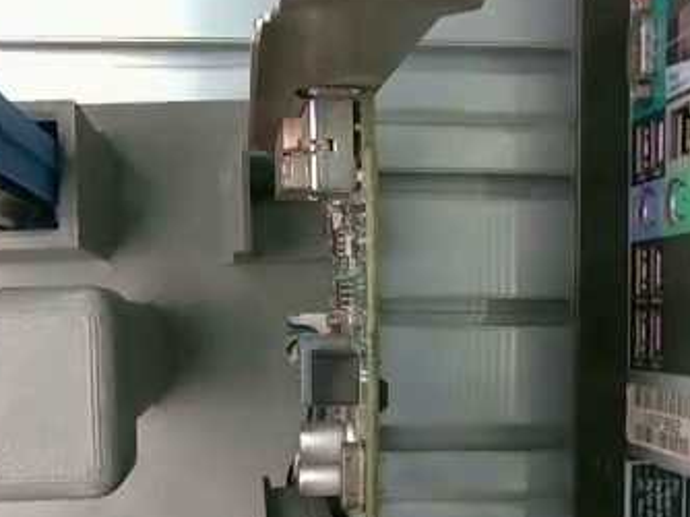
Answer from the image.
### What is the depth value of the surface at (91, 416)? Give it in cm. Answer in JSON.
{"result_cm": 10.4}

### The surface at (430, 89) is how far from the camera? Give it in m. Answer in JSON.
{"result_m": 0.263}

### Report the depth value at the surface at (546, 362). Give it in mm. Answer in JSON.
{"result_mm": 261}

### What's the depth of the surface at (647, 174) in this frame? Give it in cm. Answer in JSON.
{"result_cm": 24.0}

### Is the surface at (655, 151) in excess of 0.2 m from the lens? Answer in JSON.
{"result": true}

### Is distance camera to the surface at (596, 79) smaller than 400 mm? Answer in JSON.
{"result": true}

